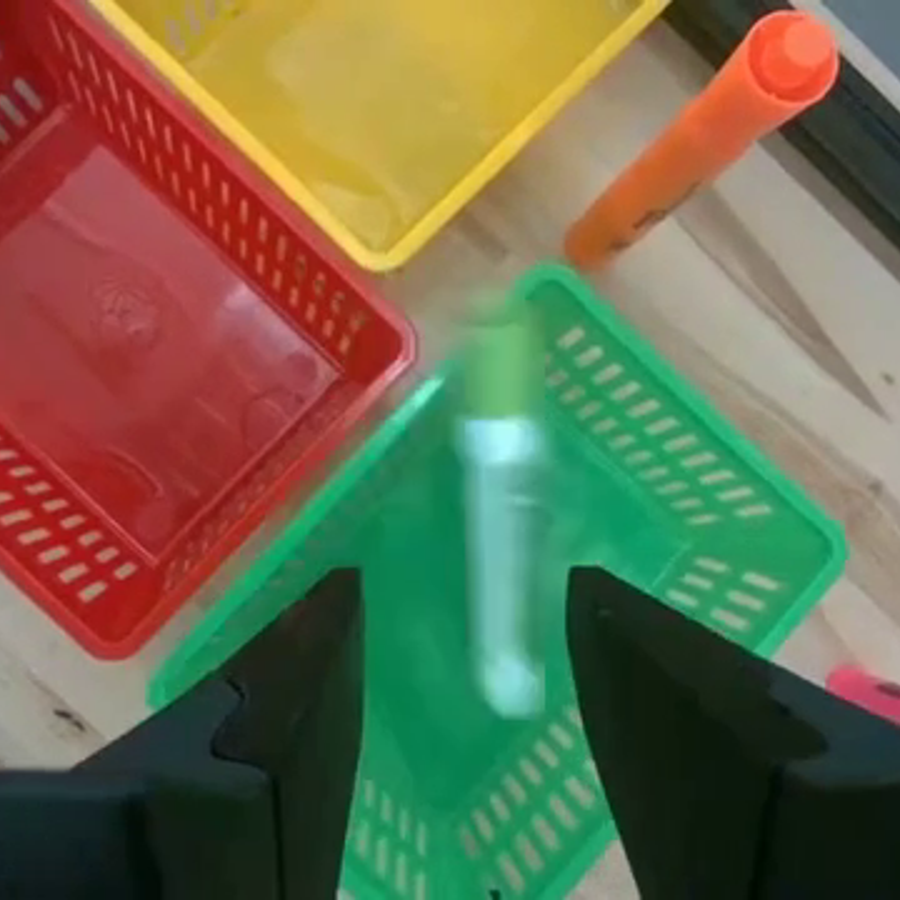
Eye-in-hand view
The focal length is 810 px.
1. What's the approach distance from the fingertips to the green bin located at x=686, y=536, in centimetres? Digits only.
14.0
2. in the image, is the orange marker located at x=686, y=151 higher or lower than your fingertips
higher
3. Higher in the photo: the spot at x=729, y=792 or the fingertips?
the fingertips
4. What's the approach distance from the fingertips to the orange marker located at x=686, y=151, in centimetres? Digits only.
10.0
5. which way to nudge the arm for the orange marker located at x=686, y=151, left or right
right
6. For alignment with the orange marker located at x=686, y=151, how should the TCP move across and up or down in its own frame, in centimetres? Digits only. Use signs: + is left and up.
(-5.7, 5.6)
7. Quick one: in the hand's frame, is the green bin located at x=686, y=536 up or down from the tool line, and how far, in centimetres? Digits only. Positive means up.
-6.1
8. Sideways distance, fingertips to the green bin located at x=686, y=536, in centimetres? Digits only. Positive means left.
-8.6
